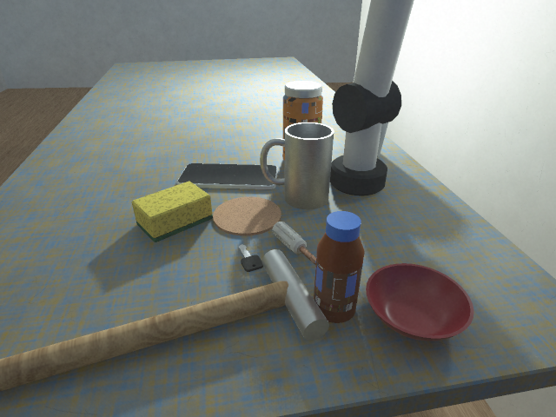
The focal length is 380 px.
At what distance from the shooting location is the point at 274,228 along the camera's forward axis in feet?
1.587

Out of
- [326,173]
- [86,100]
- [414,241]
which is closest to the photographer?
[414,241]

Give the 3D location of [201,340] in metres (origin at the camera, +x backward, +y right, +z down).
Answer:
(-0.354, -0.072, 0.123)

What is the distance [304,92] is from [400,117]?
2.653ft

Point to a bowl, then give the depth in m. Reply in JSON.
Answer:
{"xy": [419, 301], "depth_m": 0.389}

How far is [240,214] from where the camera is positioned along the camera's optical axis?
53.2cm

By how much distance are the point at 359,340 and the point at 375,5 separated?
385 mm

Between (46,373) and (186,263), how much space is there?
0.174 m

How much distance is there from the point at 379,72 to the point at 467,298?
0.300 metres

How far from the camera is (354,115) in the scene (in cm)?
52.8

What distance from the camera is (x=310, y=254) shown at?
1.440ft

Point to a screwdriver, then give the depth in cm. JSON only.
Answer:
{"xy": [292, 240], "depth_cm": 45.6}

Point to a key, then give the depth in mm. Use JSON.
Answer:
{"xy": [249, 260], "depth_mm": 447}

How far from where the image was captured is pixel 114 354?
1.070 ft

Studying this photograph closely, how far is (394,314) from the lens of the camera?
0.375 m

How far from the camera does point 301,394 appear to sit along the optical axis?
12.10 inches

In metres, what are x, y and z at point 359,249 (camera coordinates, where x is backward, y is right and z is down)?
(-0.336, 0.072, 0.037)

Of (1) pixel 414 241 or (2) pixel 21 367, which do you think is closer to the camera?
(2) pixel 21 367

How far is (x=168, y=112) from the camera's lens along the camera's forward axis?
939 mm

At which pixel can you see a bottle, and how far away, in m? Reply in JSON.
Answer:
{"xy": [339, 267], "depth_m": 0.334}

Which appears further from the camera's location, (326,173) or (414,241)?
(326,173)
